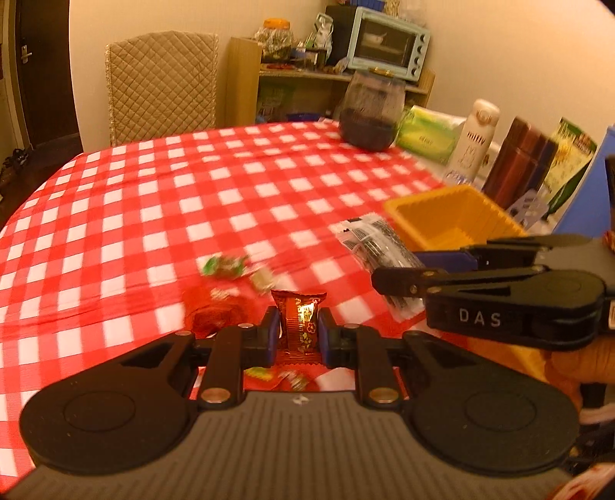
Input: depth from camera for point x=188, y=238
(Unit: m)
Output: 0.311 metres
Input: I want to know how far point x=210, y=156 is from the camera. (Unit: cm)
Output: 45.2 centimetres
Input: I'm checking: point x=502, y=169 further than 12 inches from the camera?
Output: yes
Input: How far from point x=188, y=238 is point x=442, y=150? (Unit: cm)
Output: 57.1 centimetres
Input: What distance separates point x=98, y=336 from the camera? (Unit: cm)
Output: 20.4 centimetres
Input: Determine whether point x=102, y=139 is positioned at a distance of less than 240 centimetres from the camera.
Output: yes
